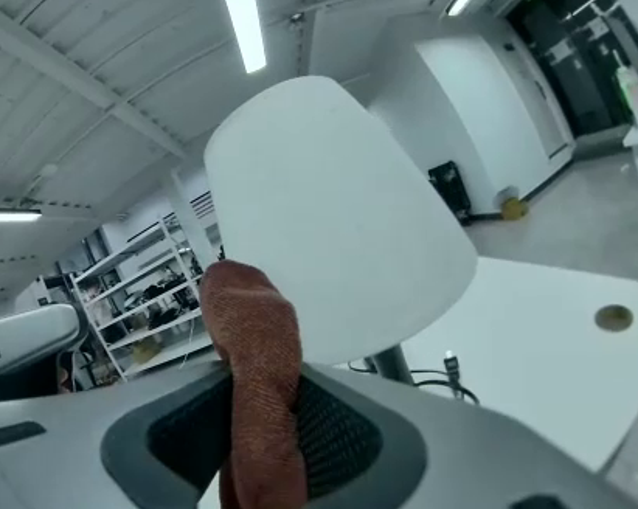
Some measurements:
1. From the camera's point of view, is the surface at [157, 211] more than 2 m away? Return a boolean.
True
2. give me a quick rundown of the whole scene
The gripper is at the bottom of a tilted wide-angle view, with a reddish-brown piece of fabric between its jaws. A big white lampshade-like object stands just beyond it by a white tabletop with some black cables. Behind that is a large room with loaded shelving, white walls and strip lights on the ceiling.
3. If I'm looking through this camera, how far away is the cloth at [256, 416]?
0.07 m
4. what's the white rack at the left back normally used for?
It's used for storing items on its shelves.
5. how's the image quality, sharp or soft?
a bit soft, with a cool tint
